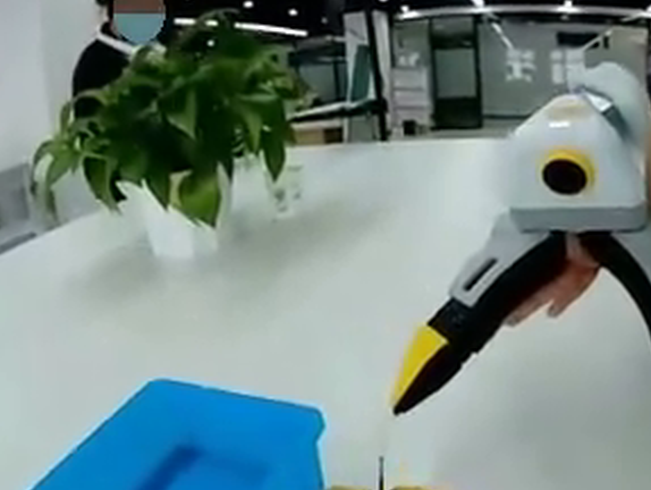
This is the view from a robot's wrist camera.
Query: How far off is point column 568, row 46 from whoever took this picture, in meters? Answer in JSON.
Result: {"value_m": 4.831}
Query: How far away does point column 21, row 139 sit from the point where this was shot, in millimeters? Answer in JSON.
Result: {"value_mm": 2863}
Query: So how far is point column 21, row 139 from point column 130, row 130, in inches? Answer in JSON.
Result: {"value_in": 120.8}
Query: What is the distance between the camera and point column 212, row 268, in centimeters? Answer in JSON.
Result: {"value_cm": 62.6}
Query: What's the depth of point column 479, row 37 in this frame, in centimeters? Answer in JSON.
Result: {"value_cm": 513.3}
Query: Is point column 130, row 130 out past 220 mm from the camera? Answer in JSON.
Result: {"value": true}
